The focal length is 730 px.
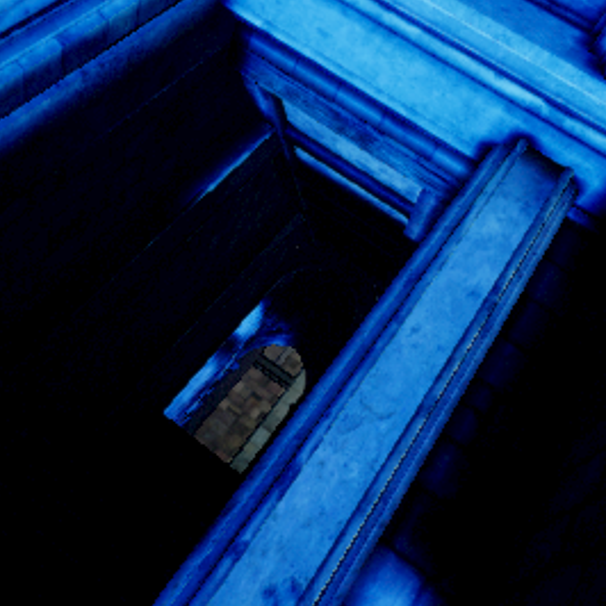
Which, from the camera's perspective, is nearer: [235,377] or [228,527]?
[228,527]

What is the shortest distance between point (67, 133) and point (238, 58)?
2105 millimetres

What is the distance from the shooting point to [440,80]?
5.03 m

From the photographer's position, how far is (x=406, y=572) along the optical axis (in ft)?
11.4

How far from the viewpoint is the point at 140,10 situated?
4.62m

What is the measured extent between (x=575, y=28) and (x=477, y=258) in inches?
73.1

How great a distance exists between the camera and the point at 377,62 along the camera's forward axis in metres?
5.17

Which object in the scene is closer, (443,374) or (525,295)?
(443,374)

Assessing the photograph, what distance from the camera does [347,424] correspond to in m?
3.40

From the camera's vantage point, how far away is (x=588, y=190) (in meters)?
5.01

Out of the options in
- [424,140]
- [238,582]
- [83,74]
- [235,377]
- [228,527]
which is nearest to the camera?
[238,582]

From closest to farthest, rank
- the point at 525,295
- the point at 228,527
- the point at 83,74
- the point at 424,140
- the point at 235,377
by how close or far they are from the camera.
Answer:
the point at 228,527 → the point at 83,74 → the point at 525,295 → the point at 424,140 → the point at 235,377

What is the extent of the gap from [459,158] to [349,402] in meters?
2.86

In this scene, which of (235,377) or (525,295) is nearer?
(525,295)

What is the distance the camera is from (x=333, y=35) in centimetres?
519

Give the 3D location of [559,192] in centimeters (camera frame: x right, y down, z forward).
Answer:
(154, -67, 479)

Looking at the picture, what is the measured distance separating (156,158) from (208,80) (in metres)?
0.78

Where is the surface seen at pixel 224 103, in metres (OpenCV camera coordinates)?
(-0.76, -1.83, 6.81)

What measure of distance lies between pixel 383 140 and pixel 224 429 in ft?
51.7

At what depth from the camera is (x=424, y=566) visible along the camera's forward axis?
354 centimetres

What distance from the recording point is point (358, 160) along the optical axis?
762cm

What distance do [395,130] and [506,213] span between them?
1563mm

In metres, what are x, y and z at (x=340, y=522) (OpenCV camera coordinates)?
(0.15, 0.94, 3.11)
